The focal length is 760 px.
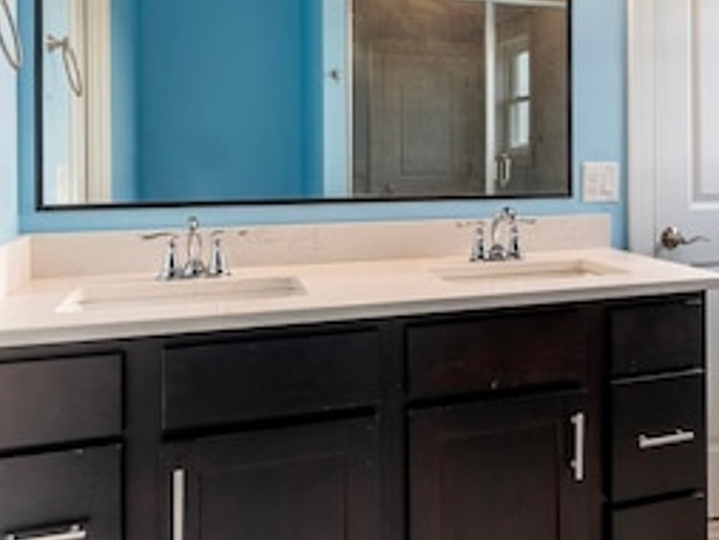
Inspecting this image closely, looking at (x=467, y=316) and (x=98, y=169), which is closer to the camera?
(x=467, y=316)

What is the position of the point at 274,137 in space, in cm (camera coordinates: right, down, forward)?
(-20, -35, 197)

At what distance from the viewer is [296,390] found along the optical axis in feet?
4.99

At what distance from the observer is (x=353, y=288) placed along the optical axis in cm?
167

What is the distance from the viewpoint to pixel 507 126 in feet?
6.82

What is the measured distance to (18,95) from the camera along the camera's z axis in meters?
1.83

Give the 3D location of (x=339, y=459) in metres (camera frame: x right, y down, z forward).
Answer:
(-0.02, 0.35, 1.55)

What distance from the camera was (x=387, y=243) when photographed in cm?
204

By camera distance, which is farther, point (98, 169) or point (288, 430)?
point (98, 169)

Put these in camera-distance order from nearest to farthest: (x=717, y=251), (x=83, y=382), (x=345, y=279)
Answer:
(x=83, y=382) < (x=345, y=279) < (x=717, y=251)

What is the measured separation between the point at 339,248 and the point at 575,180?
72 centimetres

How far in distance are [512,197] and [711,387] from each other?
35.2 inches

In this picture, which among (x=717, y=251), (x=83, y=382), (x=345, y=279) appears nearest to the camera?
(x=83, y=382)

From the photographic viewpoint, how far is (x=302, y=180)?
2000 mm

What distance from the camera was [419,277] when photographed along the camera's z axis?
182cm

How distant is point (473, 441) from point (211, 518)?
506 millimetres

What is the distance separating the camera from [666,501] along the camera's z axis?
1726mm

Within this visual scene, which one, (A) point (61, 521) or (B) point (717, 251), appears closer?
(A) point (61, 521)

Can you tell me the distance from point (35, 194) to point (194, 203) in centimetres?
34

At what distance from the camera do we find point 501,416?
5.30 ft

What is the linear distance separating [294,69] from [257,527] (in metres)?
1.06

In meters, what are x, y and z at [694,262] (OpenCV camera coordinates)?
(1.04, -0.02, 2.24)

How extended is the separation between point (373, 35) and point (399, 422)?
1.00 metres
